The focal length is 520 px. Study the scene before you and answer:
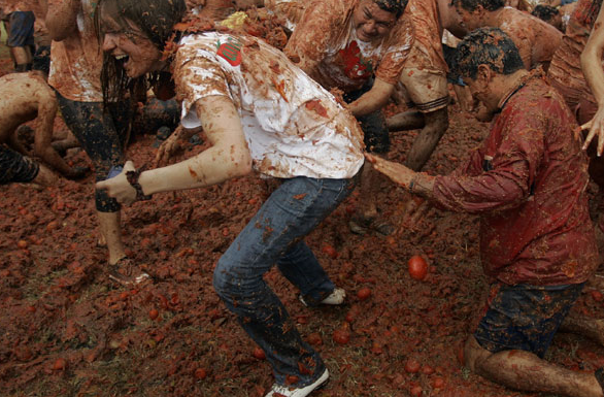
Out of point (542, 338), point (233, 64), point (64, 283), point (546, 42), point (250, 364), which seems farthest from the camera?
point (546, 42)

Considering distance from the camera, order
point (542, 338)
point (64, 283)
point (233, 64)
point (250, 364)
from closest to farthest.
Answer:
1. point (233, 64)
2. point (542, 338)
3. point (250, 364)
4. point (64, 283)

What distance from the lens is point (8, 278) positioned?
4.04 meters

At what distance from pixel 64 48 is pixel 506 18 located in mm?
3789

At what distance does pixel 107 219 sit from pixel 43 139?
1.95 meters

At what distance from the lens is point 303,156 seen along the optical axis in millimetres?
2370

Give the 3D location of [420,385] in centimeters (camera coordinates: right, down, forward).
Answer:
(65, 101, 287)

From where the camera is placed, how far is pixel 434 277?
12.4 ft

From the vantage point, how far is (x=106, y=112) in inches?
143

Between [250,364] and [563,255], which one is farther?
[250,364]

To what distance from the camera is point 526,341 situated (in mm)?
2669

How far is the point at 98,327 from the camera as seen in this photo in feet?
11.5

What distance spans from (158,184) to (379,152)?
2.58m

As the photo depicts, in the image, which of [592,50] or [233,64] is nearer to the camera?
[233,64]

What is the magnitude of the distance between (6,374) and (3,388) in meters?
0.10

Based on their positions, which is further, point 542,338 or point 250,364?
point 250,364

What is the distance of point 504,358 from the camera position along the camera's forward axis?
2.65 meters

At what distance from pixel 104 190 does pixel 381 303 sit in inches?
83.3

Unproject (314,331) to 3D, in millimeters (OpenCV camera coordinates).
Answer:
(89, 835, 3366)

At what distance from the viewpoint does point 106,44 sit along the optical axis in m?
2.19

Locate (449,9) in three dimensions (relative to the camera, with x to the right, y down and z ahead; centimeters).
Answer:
(127, -162, 433)

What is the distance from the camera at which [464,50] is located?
248 centimetres

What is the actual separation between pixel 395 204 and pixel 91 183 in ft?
10.6
